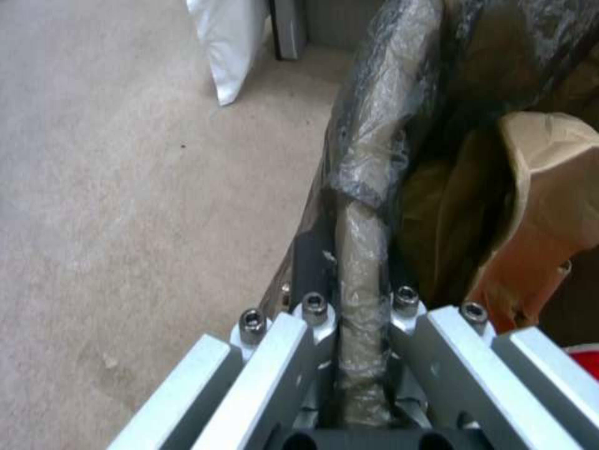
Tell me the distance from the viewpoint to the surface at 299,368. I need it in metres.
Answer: about 0.084m
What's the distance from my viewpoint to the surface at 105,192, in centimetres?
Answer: about 71.3cm
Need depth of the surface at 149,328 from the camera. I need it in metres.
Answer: about 0.541m
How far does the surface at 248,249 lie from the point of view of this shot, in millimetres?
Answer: about 593mm
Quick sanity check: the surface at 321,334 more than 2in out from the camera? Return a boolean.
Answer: true
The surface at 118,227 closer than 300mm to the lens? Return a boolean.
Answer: false
